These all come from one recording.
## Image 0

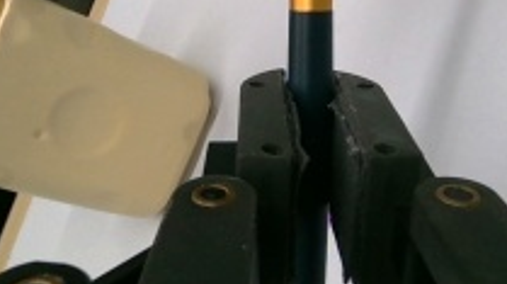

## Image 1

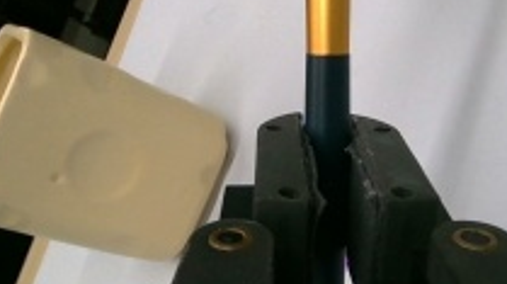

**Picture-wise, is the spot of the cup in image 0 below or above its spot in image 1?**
Above

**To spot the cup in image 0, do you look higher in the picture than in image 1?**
Yes

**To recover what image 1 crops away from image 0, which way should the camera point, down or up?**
Down

